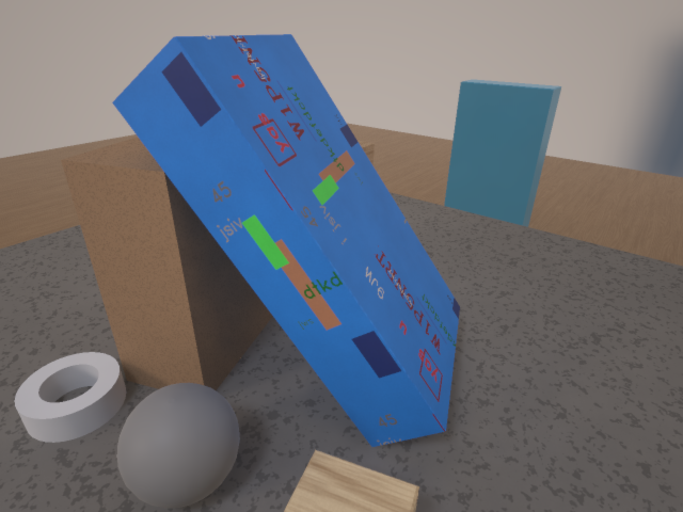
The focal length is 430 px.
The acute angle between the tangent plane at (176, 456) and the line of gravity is 40 deg.
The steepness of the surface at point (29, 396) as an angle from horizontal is 0 deg.
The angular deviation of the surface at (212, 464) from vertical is 13 deg.
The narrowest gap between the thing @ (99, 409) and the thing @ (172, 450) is 4.3 cm.
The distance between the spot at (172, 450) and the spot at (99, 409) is 9.4 cm.
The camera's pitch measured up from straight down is 62 deg.
